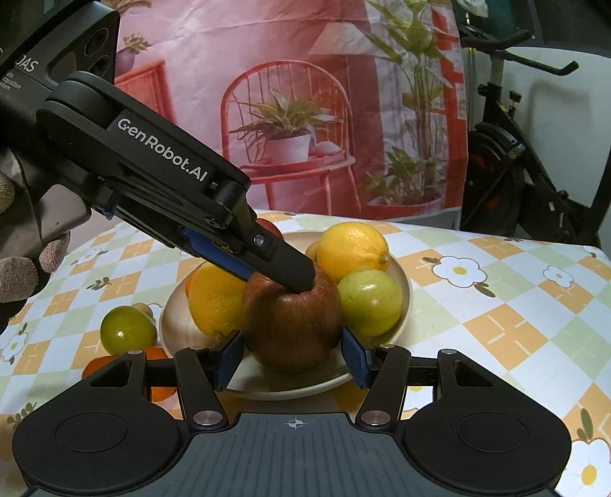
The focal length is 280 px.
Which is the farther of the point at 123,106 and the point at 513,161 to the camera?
the point at 513,161

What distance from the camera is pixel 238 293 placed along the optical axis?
18.4 centimetres

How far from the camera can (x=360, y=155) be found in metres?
0.895

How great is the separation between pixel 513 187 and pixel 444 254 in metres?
0.917

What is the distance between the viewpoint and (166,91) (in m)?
0.666

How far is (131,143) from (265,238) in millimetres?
67

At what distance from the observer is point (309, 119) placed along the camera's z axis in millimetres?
805

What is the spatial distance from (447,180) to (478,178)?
174mm

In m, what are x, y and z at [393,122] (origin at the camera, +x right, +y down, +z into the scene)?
(0.343, -0.503, 0.851)

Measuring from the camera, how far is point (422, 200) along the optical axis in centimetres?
101.8

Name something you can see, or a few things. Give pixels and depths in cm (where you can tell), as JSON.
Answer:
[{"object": "orange fruit", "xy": [95, 365]}, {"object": "checked tablecloth", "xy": [496, 306], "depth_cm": 19.4}, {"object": "green fruit", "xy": [128, 329], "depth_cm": 18.4}]

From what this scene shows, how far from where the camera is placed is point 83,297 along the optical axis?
30.0 cm

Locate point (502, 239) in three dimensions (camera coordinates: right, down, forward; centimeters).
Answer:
(26.3, -3.6, 28.9)

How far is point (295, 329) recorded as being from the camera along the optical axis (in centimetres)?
12.5

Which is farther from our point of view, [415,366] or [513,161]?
[513,161]

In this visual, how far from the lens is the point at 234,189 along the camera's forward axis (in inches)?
3.26

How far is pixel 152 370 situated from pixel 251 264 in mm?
60

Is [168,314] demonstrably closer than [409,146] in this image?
Yes
